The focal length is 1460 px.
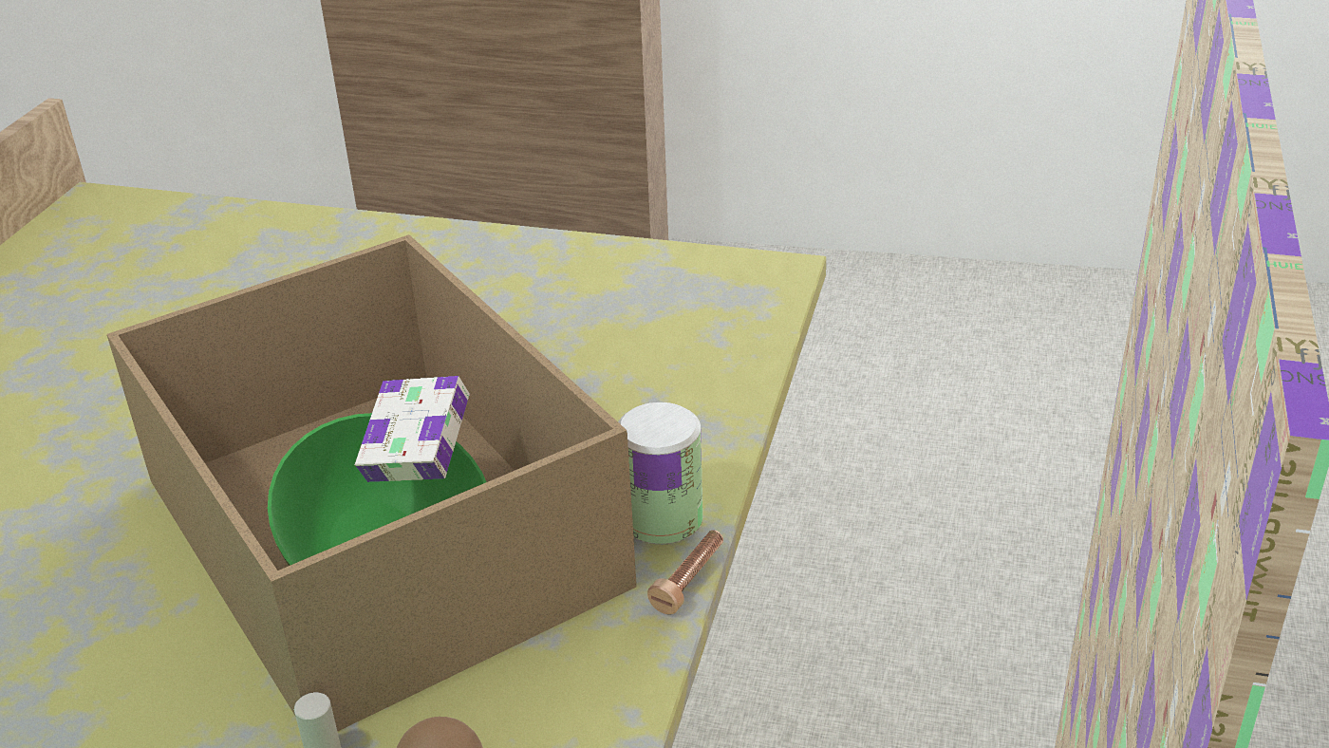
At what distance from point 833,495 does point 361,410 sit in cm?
149.3

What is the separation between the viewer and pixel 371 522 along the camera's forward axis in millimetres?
1297

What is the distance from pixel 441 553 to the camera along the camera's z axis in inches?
43.87

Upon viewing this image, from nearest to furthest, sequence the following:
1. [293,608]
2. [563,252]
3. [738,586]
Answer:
[293,608] < [563,252] < [738,586]

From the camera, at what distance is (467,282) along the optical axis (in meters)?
1.695

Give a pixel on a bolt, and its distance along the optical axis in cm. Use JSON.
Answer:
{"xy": [672, 588], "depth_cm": 121.9}

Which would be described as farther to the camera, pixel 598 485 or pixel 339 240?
pixel 339 240

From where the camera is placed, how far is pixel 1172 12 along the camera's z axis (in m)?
3.112

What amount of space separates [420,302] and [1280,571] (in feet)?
3.076

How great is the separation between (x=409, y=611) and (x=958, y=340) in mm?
2305

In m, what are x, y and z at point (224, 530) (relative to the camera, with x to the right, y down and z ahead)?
(-0.341, 0.121, 1.130)

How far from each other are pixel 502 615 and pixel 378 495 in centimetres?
19.9

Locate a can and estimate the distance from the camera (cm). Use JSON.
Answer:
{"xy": [664, 472], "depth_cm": 125.5}

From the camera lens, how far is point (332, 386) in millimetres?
1466

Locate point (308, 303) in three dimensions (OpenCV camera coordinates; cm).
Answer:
(-34.3, -6.8, 140.5)

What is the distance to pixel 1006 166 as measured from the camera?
3.386m

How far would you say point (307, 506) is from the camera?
127.4 centimetres

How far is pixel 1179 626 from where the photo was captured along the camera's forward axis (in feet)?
3.169
